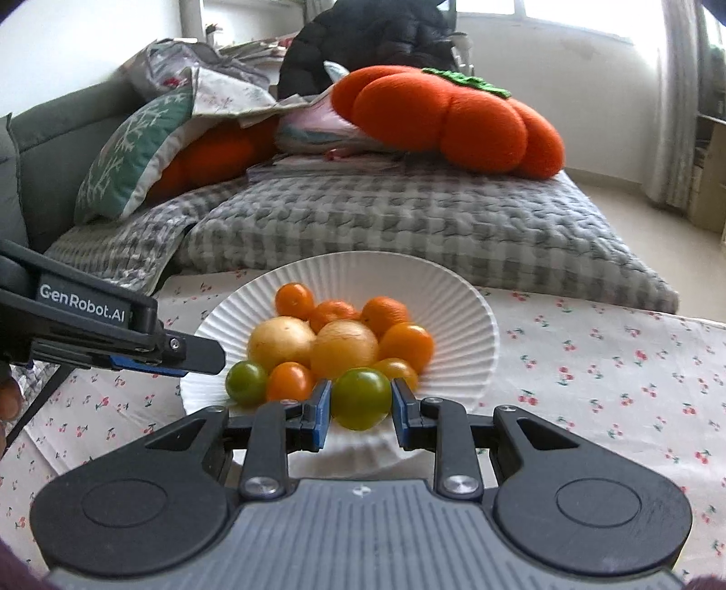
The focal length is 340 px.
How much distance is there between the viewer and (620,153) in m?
1.502

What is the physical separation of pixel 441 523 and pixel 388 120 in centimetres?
41.6

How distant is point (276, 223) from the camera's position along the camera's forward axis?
14.12 inches

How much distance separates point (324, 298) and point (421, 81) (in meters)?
0.303

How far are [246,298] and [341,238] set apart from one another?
0.119 metres

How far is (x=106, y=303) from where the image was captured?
89 millimetres

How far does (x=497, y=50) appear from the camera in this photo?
4.898 feet

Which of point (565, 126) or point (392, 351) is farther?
point (565, 126)

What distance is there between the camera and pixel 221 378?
0.699ft

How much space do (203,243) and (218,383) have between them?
0.236 m

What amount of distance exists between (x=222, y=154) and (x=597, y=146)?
218.4 centimetres

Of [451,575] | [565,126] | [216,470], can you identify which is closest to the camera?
[451,575]

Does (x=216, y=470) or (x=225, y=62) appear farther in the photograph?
(x=225, y=62)

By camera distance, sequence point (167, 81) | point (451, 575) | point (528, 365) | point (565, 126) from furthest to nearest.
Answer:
point (565, 126), point (167, 81), point (528, 365), point (451, 575)

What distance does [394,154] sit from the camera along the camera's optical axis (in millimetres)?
488

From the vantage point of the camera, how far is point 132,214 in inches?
17.83

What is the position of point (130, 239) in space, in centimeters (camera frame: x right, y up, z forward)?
(-32.2, 9.7, 38.9)

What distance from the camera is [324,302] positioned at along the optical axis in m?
0.246

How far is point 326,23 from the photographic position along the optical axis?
0.896 m

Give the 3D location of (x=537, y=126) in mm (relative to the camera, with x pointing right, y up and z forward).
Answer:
(235, 241, 354)

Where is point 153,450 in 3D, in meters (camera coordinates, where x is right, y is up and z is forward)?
(-0.047, -0.032, 0.061)

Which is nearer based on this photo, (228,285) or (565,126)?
(228,285)

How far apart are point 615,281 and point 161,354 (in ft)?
1.185
